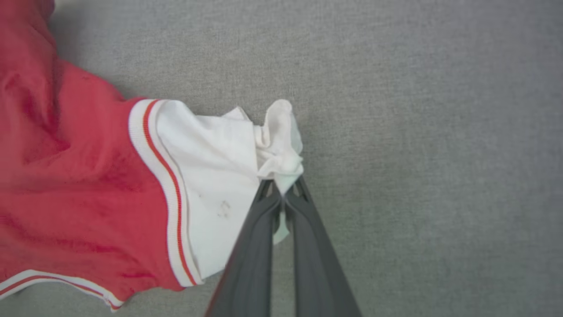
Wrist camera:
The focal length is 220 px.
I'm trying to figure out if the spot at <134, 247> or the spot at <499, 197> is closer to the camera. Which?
the spot at <499, 197>
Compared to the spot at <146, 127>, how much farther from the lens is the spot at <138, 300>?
0.8 in
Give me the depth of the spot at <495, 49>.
5.5 in
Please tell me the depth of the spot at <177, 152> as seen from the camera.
5.4 in
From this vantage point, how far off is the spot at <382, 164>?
5.4 in
